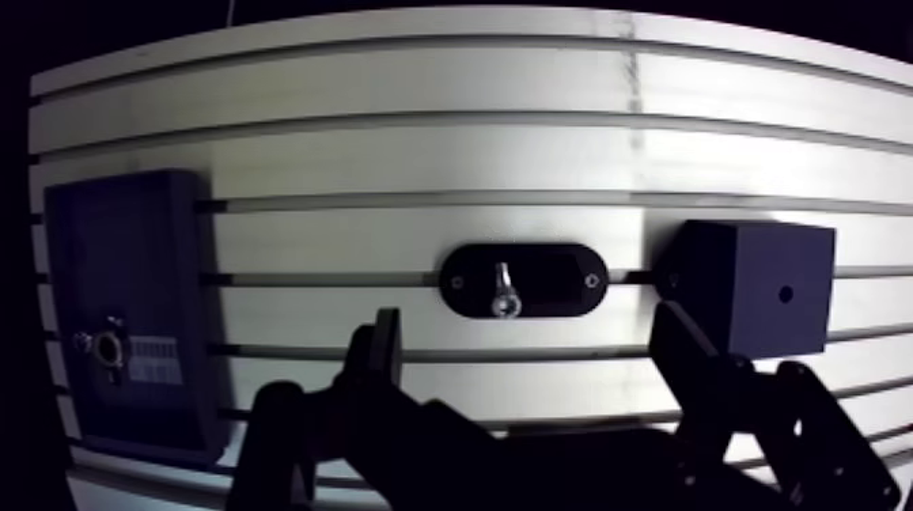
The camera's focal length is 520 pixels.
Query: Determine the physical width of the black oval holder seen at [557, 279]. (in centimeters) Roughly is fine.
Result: About 4 centimeters.
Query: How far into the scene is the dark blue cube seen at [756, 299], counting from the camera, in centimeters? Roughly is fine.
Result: The camera is 24 centimeters from the dark blue cube seen at [756, 299].
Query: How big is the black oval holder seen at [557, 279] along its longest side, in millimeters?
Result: My estimate is 106 millimeters.
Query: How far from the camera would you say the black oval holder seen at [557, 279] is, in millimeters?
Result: Its depth is about 305 millimeters.
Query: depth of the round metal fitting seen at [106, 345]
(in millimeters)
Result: It's roughly 338 millimeters from the lens.
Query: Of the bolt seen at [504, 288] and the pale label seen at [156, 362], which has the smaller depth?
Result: The closer one is the bolt.
